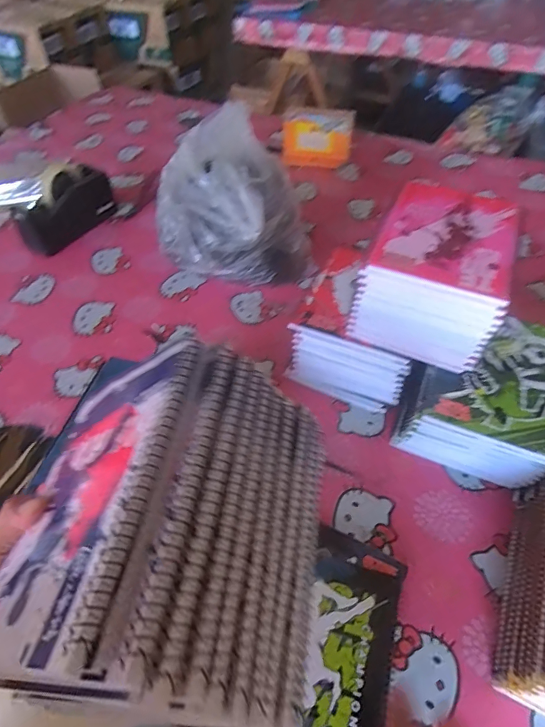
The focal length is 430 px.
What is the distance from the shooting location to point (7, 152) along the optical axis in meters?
1.23

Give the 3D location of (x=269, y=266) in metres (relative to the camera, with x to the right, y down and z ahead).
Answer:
(-0.005, -0.173, 0.775)

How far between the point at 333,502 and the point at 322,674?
17.8 centimetres

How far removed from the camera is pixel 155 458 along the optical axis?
235 mm

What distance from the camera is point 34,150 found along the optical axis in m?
1.21

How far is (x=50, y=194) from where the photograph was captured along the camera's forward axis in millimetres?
892

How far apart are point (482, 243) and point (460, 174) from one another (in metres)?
0.71

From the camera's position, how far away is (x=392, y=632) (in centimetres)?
45.2

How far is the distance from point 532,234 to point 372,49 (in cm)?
169.8

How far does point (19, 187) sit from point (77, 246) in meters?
0.29

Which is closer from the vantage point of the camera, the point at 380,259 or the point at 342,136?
the point at 380,259

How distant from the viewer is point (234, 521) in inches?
9.26

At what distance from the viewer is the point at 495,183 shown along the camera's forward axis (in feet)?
3.43

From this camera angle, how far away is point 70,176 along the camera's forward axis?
2.924 ft

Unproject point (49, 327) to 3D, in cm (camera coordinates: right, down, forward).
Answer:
(-39.6, -6.4, 76.6)

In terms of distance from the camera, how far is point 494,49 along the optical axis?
5.978 ft

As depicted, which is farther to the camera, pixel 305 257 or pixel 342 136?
pixel 342 136

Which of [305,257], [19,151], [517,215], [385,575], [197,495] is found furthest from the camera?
[19,151]

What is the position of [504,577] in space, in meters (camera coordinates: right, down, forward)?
(0.262, 0.241, 0.486)

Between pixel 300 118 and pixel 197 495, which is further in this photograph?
pixel 300 118

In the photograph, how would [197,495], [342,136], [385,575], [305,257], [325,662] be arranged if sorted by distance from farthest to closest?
1. [342,136]
2. [305,257]
3. [385,575]
4. [325,662]
5. [197,495]

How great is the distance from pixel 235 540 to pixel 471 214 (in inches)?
19.68

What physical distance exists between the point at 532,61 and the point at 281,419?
2248mm
